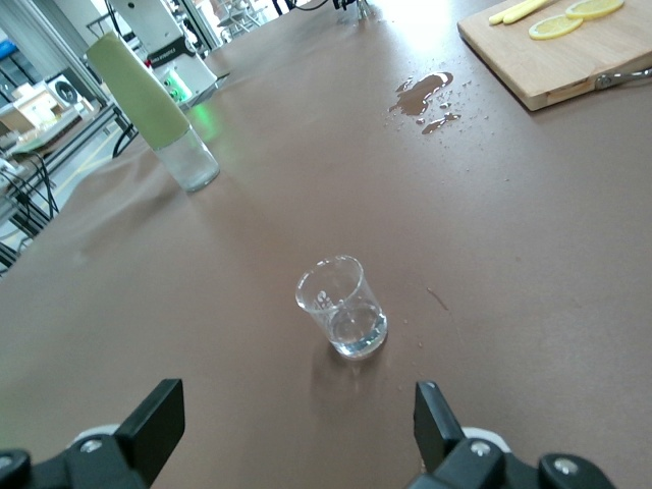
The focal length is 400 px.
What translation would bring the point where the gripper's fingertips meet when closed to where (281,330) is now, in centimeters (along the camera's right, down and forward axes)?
(-2.9, 1.2, 17.1)

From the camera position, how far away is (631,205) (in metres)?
0.280

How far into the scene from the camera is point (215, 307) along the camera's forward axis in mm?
395

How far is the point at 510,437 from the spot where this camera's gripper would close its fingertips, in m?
0.124

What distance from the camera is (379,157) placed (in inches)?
18.62

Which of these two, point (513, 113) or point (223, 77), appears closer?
point (513, 113)

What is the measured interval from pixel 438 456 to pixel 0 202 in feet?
5.541

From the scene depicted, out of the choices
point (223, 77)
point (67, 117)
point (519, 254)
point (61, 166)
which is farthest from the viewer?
point (67, 117)

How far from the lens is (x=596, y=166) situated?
1.050 ft

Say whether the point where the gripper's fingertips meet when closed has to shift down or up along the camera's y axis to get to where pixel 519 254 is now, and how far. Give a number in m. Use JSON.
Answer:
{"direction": "up", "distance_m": 0.054}

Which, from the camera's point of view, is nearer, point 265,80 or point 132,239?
point 132,239

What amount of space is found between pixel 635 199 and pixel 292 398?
286mm

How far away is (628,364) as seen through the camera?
0.210 meters

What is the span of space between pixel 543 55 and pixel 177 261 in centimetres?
49.8

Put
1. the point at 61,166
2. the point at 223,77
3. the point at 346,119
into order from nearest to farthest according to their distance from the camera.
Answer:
the point at 346,119
the point at 223,77
the point at 61,166

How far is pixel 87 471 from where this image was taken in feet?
0.314

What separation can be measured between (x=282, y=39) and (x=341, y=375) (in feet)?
3.997

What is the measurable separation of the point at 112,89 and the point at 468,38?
51.9 centimetres

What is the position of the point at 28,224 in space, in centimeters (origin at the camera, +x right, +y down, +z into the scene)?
(-108.5, -7.8, 140.9)

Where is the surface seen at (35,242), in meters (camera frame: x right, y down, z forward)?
(-0.589, -0.007, 0.784)

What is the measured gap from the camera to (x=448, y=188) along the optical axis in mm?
377

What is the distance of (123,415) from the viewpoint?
0.341 meters

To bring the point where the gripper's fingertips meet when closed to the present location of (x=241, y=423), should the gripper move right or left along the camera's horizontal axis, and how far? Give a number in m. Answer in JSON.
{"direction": "left", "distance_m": 0.052}

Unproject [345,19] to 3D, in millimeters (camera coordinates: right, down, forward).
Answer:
(46, -612, 1058)

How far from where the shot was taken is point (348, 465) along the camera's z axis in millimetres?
233

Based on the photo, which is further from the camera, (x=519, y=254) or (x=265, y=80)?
(x=265, y=80)

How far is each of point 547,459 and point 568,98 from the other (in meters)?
0.406
